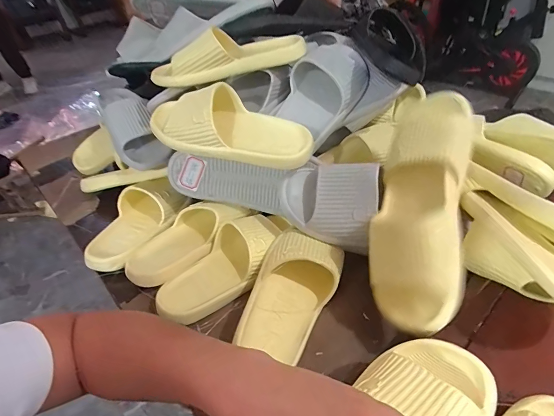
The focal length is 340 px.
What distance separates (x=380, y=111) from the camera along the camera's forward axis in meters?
0.638

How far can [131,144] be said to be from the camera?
2.027 ft

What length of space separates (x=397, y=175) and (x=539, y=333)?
0.771 ft

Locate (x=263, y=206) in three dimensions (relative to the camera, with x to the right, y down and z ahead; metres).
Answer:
(-0.023, -0.003, 0.592)

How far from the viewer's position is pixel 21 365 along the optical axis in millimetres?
284

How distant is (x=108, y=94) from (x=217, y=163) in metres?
0.365

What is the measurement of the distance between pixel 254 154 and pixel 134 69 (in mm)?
364

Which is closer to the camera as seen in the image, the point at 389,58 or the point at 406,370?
the point at 406,370

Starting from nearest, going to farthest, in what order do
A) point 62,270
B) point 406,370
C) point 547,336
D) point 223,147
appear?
point 406,370, point 547,336, point 223,147, point 62,270

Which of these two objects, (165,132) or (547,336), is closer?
(547,336)

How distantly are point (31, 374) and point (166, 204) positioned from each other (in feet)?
1.154

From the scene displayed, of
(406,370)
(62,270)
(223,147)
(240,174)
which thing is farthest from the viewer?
(62,270)

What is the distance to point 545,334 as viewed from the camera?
371 millimetres

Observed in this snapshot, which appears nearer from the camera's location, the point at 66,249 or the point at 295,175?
the point at 295,175

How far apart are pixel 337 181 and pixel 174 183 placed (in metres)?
0.281

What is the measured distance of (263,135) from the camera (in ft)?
1.645

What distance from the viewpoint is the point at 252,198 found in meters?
0.585

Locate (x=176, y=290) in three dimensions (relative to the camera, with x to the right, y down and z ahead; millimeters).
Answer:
(-143, 117, 484)

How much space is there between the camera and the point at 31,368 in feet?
0.941

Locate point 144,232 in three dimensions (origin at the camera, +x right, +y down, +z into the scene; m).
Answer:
(-0.229, 0.042, 0.587)

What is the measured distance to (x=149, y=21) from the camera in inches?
30.32

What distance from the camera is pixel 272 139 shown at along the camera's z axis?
506 mm

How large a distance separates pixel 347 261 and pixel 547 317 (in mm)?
239
